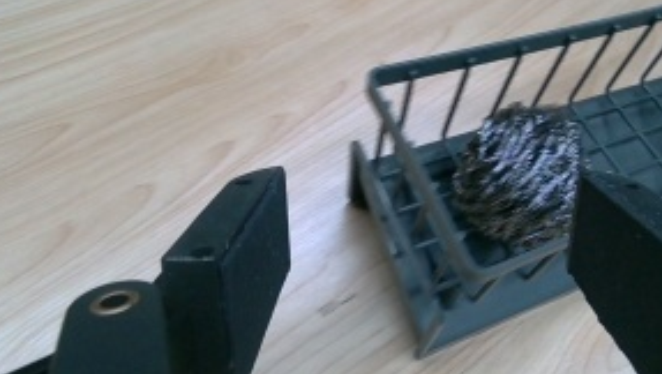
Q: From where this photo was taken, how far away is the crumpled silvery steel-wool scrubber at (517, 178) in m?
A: Somewhere near 0.193 meters.
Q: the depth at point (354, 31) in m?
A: About 0.354 meters.
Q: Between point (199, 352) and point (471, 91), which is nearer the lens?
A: Point (199, 352) is nearer the lens.
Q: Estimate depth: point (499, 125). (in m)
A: 0.202 meters, roughly.
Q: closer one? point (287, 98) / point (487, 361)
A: Point (487, 361) is closest.
